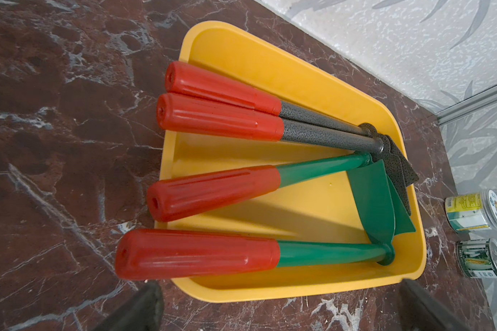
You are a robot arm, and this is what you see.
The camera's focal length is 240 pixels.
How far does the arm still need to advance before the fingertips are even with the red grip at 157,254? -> About 3.5 centimeters, forward only.
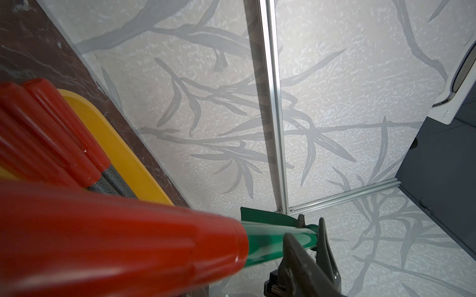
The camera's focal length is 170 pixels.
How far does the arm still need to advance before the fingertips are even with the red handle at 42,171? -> About 6.2 centimeters, forward only.
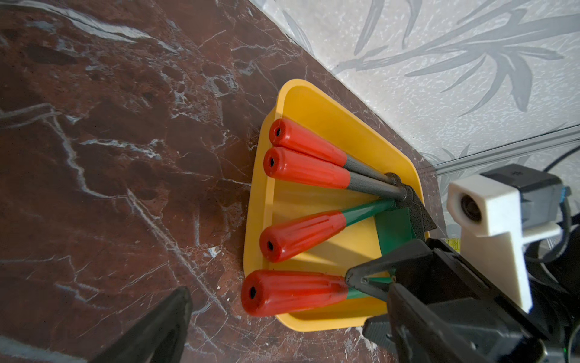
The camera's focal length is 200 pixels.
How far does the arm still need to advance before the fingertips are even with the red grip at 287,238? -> About 5.1 centimeters, forward only.
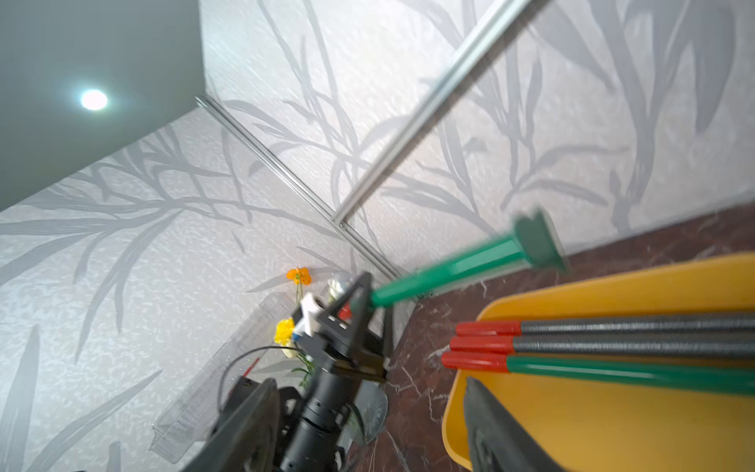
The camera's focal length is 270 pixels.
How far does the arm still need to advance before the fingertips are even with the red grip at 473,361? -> About 22.4 centimeters, forward only.
